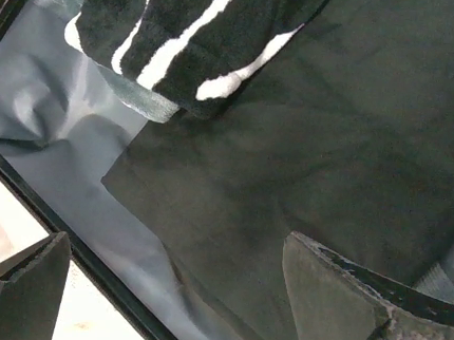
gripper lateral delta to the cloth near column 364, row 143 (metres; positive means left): -0.116
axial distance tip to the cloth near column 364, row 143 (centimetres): 10.3
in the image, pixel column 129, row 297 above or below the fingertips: below
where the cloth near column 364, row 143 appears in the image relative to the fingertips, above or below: above
